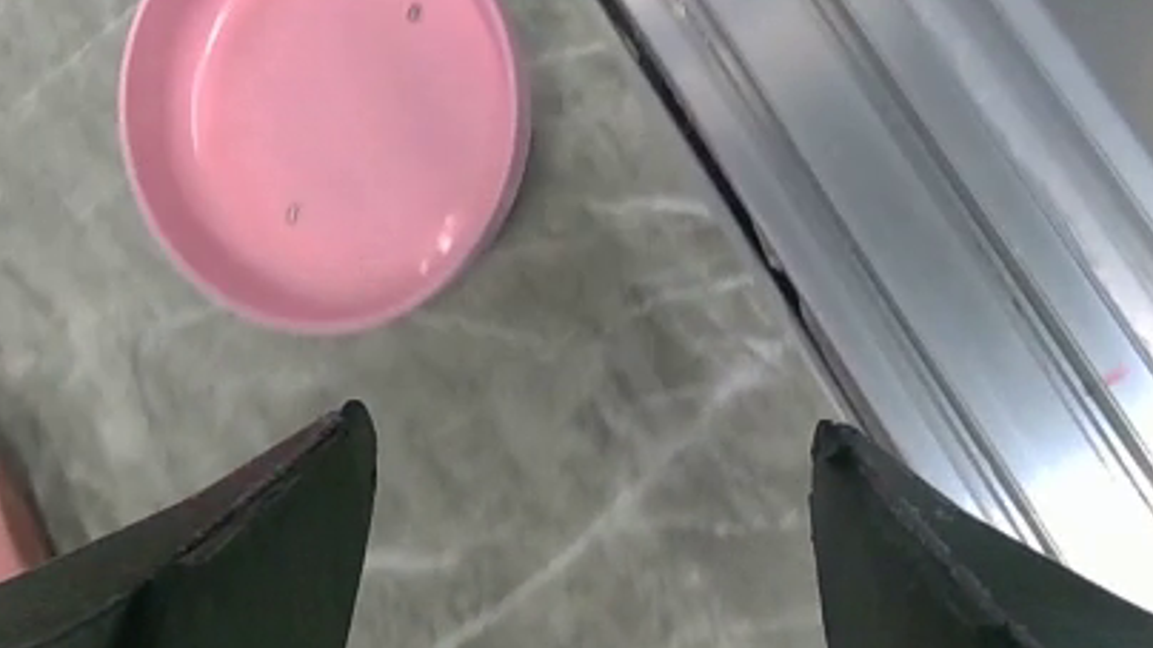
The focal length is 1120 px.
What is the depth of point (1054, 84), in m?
0.272
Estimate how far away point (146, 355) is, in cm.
31.7
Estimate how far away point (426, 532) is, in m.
0.294
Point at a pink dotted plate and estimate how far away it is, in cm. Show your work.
Pixel: (326, 127)
Edges: (132, 182), (505, 32)
Apparent size = sqrt((505 - 132)**2 + (182 - 32)**2) = 402 px
True size ~ 10.7 cm
Distance from the camera = focal length * true size / apparent size = 1120 * 10.7 / 402 = 29.8 cm
